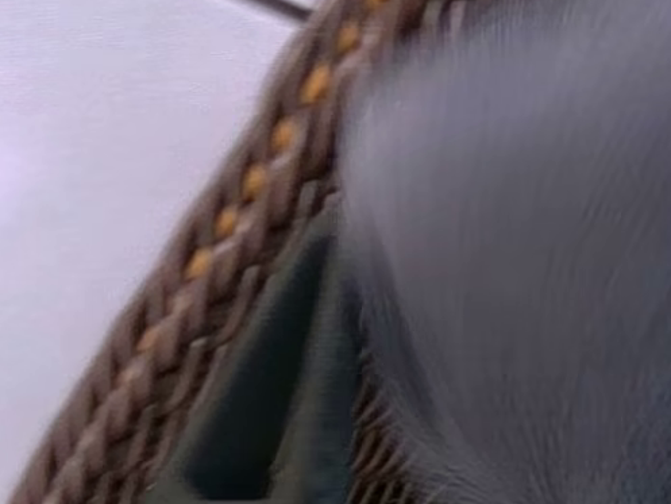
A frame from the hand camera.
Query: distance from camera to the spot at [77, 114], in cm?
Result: That's 15.1 centimeters.
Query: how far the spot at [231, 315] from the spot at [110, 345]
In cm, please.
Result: Close to 2.7 centimeters.
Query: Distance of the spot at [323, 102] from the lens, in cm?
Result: Roughly 15.1 centimeters.
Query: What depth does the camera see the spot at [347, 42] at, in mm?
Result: Its depth is about 147 millimeters.
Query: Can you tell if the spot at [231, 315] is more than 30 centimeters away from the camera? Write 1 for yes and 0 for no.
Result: 0
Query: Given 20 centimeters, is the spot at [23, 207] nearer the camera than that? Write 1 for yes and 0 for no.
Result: 1
